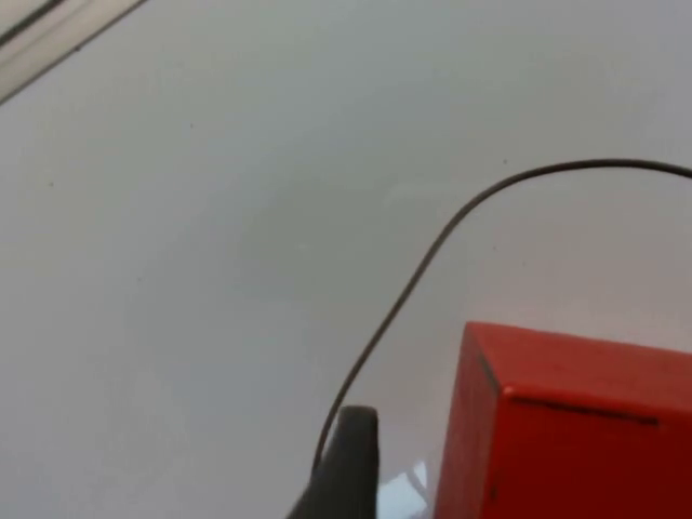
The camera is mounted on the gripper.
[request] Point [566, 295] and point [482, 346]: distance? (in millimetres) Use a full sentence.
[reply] The real-world distance between point [566, 295] and point [482, 346] is approximately 33 mm.
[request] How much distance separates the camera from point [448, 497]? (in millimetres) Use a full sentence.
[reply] Relative to the camera, point [448, 497] sits at a depth of 126 mm.
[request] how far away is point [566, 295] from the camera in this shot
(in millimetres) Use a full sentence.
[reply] The distance from the camera to point [566, 295] is 139 mm.
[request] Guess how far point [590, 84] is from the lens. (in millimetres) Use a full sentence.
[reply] In this image, the depth of point [590, 84] is roughly 134 mm.
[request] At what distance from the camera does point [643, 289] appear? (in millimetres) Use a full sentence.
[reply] The estimated depth of point [643, 289] from the camera is 138 mm.
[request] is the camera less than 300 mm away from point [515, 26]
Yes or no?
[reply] yes
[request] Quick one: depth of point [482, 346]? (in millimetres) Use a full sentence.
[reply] Point [482, 346] is at a depth of 116 mm.
